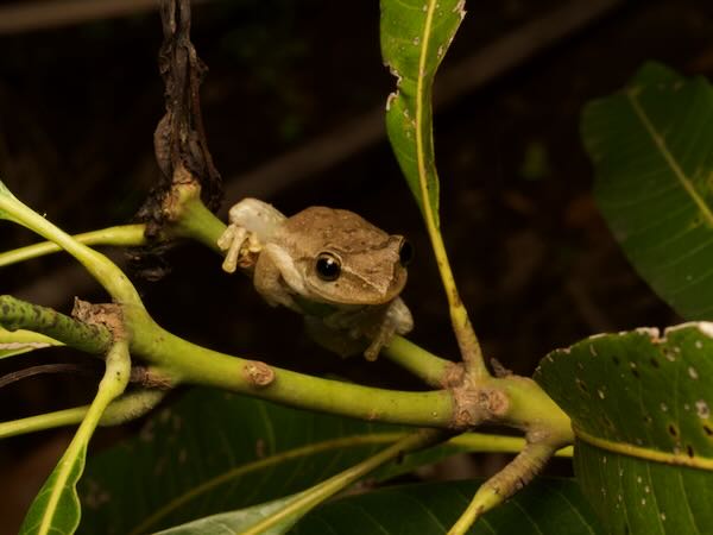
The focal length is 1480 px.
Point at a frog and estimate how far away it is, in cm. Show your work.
Position in the image: (325, 271)
Opposite edges: (229, 216), (412, 323)
Span in pixels = √((412 - 229)² + (323 - 216)²) = 212 px
Actual span ≈ 3.2 cm
Depth = focal length · actual span / span in pixels = 1480 · 3.2 / 212 = 22.3 cm
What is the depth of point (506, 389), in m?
0.197
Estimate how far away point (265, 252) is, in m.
0.219
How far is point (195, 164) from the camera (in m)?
0.192
